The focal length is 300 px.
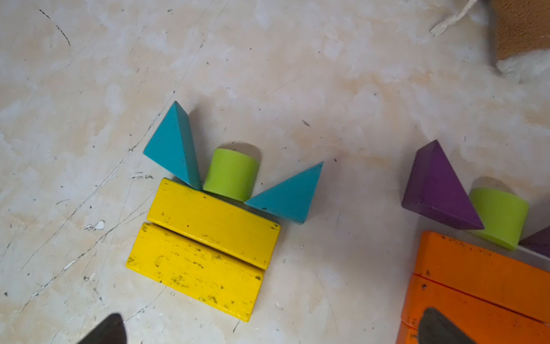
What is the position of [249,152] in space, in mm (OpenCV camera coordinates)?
(-20, -14, 224)

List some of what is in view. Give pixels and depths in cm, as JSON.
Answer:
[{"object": "lime-green stub", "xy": [231, 172], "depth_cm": 20.6}]

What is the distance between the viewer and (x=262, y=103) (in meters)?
0.23

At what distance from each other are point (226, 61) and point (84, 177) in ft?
0.46

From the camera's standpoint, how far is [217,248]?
198 millimetres

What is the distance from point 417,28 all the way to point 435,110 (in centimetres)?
6.6

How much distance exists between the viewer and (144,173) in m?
0.22

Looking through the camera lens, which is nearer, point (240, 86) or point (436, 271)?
point (436, 271)

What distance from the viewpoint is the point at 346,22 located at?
9.60 inches

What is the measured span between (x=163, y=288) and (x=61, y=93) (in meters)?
0.17

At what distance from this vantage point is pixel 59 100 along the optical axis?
234mm

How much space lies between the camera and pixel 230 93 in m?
0.23

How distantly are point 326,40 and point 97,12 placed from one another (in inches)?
7.80

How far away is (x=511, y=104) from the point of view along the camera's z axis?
9.05 inches

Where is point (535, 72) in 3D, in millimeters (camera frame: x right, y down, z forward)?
(176, -63, 205)

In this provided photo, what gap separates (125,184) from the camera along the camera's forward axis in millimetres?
221

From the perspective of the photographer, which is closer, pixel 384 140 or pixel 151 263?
pixel 151 263
